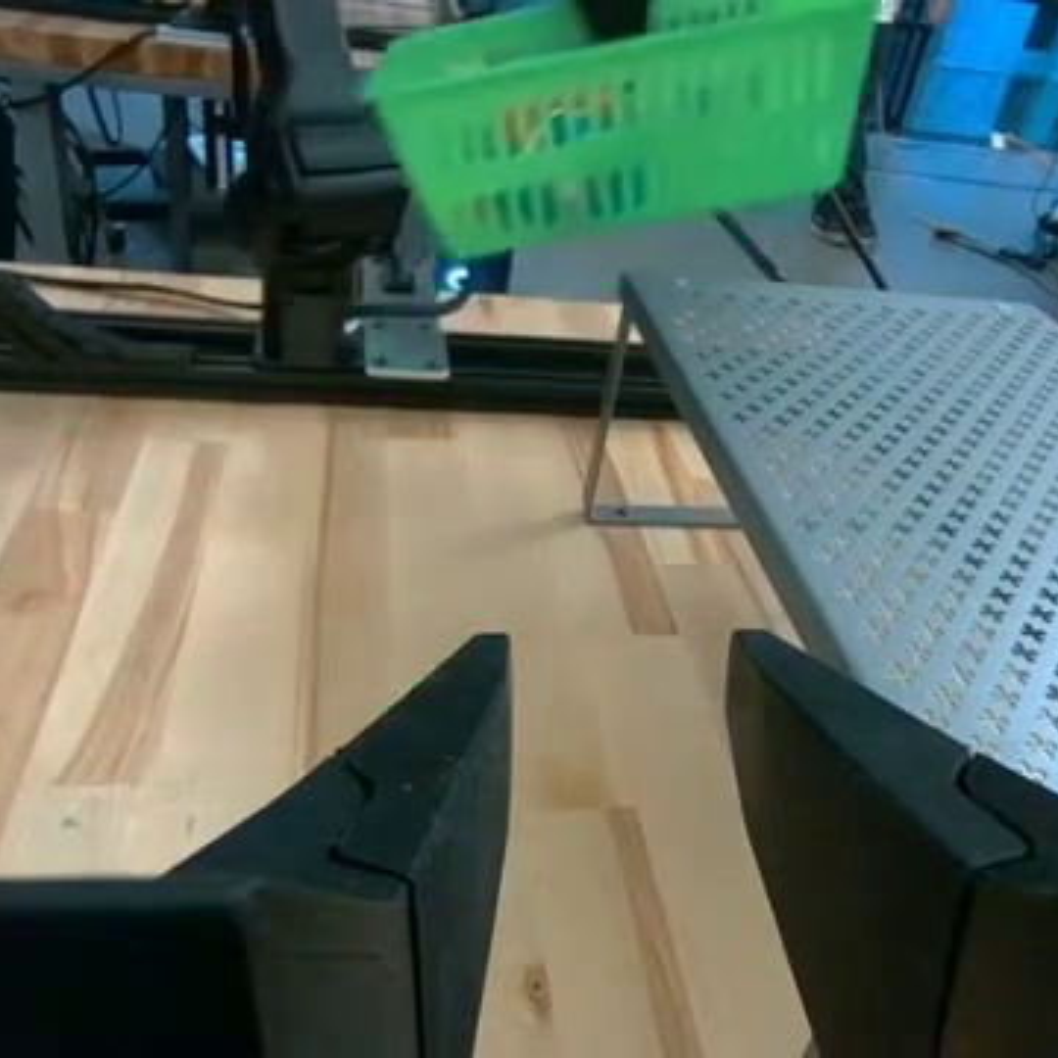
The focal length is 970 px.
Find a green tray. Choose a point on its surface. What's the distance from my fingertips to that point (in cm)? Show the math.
Where the fingertips would meet: at (641, 689), depth ~ 10.9 cm
Green tray: at (568, 136), depth ~ 28.4 cm
Forward = object depth - fingertip depth = 28.4 - 10.9 = 17.5 cm
Right of the fingertips ~ -0.4 cm
Down from the fingertips ~ -13.3 cm
Straight-line distance = sqrt(forward**2 + right**2 + down**2) = sqrt(17.5**2 + (-0.4)**2 + (-13.3)**2) = 22.0 cm
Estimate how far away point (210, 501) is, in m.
0.484
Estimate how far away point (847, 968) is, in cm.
7.6
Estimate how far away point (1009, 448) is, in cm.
34.4
